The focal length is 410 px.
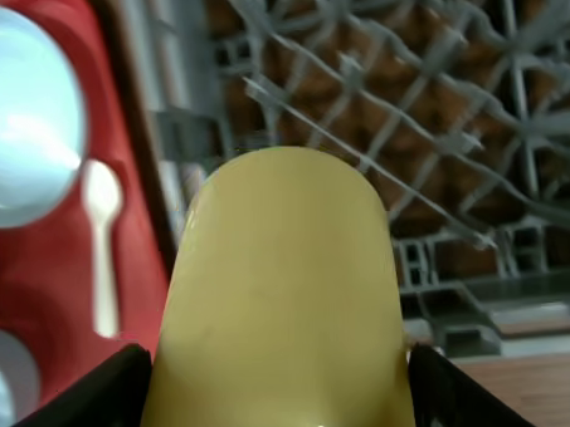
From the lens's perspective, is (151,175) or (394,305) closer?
(394,305)

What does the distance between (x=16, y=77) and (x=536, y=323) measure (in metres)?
0.432

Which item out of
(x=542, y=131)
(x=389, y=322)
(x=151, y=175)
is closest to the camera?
(x=389, y=322)

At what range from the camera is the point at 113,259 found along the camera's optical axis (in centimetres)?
35.6

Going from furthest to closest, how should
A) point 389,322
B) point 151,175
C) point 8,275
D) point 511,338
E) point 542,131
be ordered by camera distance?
point 8,275 → point 151,175 → point 542,131 → point 511,338 → point 389,322

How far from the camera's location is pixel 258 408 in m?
0.072

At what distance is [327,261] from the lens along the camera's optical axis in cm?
9.3

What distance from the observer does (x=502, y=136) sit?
0.278 meters

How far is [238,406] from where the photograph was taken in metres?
0.072

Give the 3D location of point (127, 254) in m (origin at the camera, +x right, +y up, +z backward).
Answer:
(-0.138, -0.036, -0.353)

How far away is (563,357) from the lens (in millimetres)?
306

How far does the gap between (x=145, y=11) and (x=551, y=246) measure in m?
0.298

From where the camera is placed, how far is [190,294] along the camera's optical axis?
9.3 centimetres

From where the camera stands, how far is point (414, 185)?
0.297m

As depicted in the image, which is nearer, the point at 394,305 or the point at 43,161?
the point at 394,305

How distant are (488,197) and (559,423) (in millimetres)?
186

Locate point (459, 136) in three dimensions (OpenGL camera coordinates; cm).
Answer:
(12.2, 5.4, -28.7)

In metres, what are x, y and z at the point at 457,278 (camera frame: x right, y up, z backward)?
(0.123, -0.046, -0.295)

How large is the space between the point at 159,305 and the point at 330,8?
0.274 m

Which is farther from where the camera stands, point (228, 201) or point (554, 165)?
point (554, 165)

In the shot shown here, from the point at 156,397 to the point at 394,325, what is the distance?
0.176ft

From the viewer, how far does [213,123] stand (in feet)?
0.976

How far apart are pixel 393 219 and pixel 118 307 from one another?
250mm
